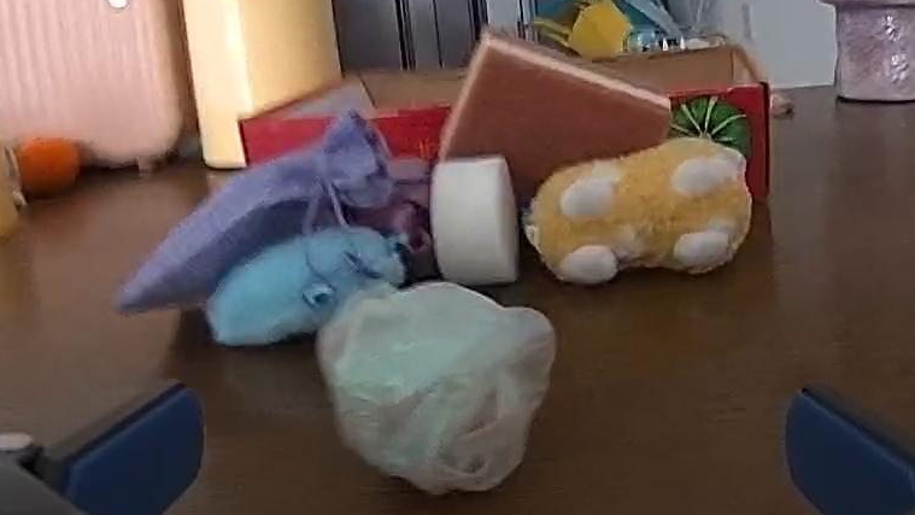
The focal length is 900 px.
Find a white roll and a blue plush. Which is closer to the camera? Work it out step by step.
White roll: at (471, 198), depth ≈ 40.3 cm
Blue plush: at (291, 290), depth ≈ 36.4 cm
Comparison: 36.4 < 40.3
Closer: blue plush
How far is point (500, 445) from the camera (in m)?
0.24
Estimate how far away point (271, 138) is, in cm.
55.6
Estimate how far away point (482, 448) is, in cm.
23.8
